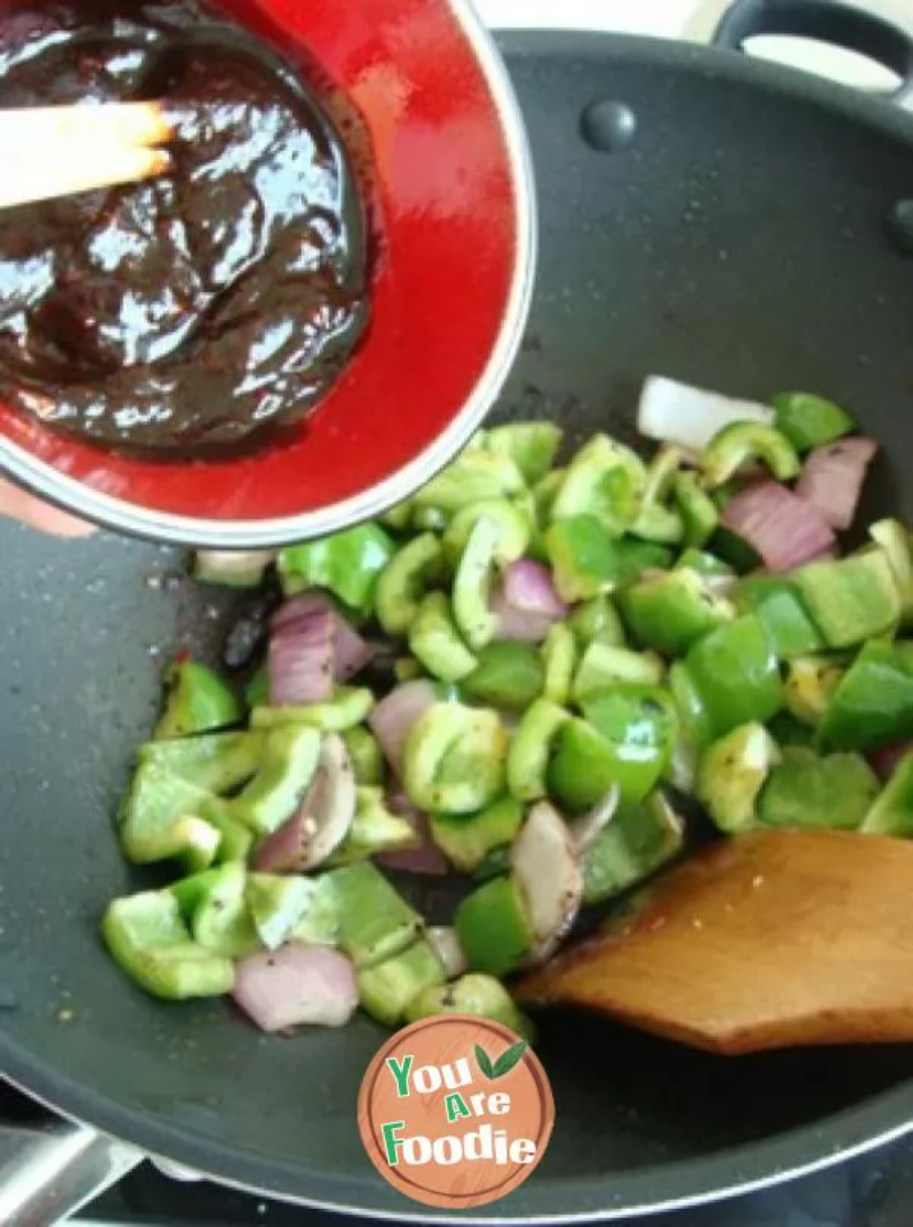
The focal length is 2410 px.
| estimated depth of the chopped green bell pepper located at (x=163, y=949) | 64.5 centimetres |
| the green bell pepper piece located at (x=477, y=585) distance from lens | 70.0 centimetres |
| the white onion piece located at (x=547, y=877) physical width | 1.8 centimetres |
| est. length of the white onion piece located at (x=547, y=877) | 4.2 centimetres |
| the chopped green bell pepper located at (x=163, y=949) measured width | 2.1 centimetres |
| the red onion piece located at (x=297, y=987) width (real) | 2.2 centimetres |
